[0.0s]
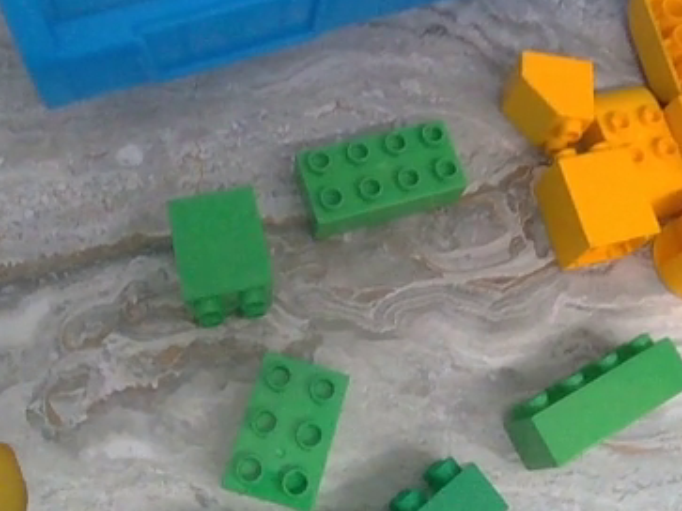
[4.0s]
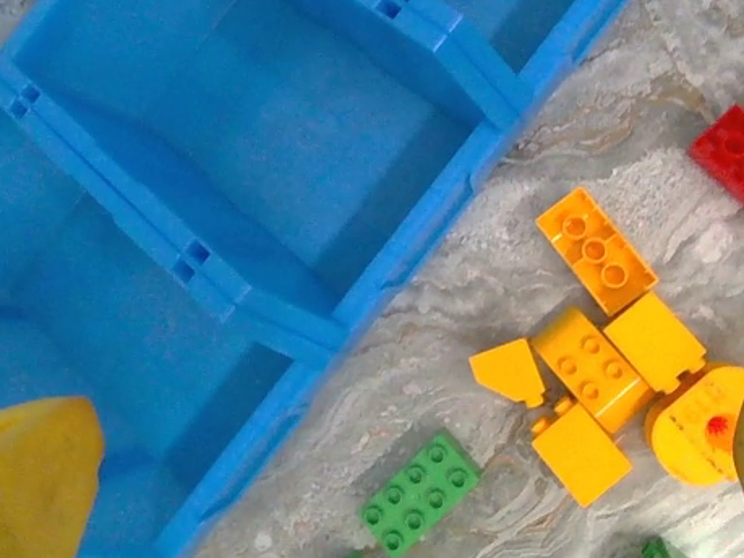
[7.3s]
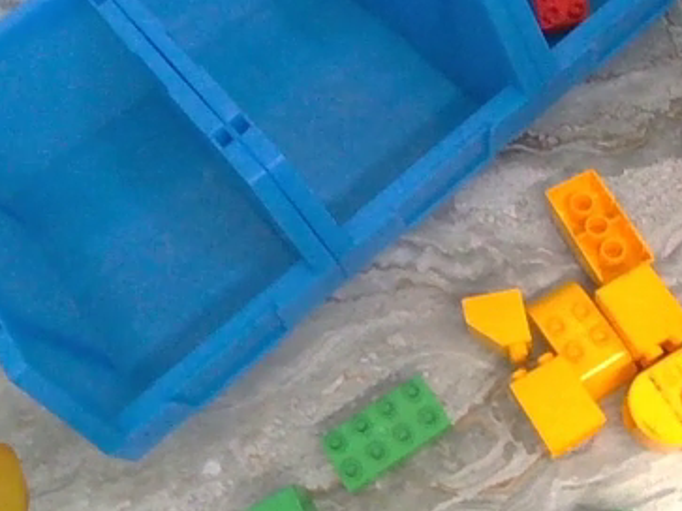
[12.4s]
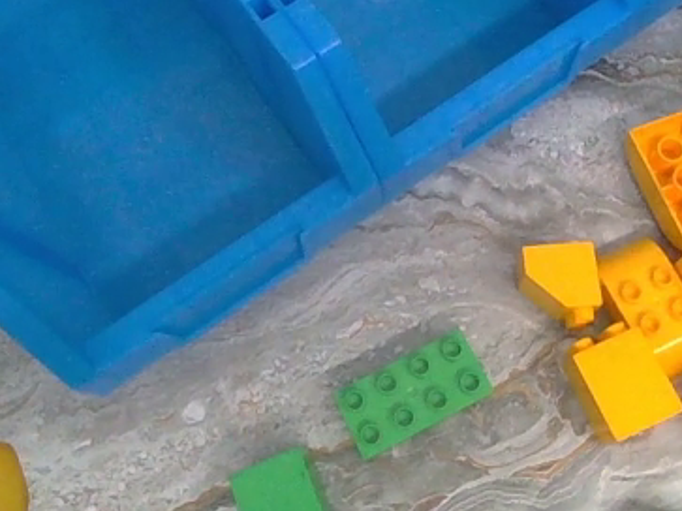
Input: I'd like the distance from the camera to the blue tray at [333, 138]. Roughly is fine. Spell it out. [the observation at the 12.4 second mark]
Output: thirty centimetres
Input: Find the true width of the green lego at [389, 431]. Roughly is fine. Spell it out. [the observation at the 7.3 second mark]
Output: three centimetres
